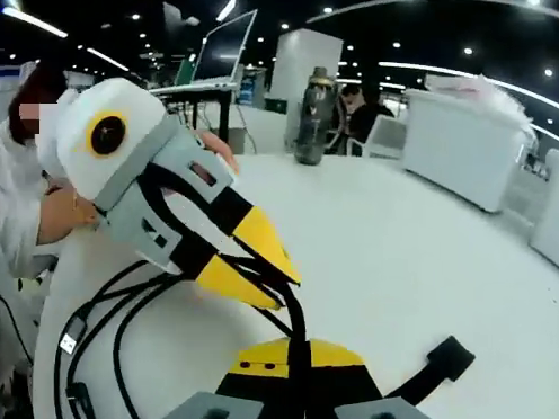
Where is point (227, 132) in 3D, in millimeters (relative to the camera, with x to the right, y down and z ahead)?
(-205, -296, 869)

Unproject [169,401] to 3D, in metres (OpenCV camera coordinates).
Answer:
(-0.063, 0.099, 0.085)

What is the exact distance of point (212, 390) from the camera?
96 millimetres

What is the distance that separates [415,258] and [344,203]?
0.123 m

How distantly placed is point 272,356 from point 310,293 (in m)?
0.086

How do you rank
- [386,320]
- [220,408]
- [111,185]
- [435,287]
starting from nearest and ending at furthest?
[220,408], [111,185], [386,320], [435,287]

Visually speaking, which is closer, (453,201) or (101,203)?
(101,203)

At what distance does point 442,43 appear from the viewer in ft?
9.987

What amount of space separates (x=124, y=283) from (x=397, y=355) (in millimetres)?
209

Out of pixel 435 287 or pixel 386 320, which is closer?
pixel 386 320

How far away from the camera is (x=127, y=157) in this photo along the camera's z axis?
0.116 meters

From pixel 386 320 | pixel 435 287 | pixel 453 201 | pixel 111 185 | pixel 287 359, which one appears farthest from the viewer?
pixel 453 201

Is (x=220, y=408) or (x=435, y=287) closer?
(x=220, y=408)

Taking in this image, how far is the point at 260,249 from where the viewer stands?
0.121m

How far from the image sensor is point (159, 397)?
86mm

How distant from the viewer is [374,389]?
5.7 cm

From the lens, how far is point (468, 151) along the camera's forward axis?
354mm

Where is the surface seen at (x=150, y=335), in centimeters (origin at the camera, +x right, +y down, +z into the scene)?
(-8.7, 7.9, 12.3)

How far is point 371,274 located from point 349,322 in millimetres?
56

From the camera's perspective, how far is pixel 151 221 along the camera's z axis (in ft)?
0.427

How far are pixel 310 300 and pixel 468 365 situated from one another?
12.6 centimetres

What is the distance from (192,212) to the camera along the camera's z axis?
267 millimetres

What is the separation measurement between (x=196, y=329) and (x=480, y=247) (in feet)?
1.036
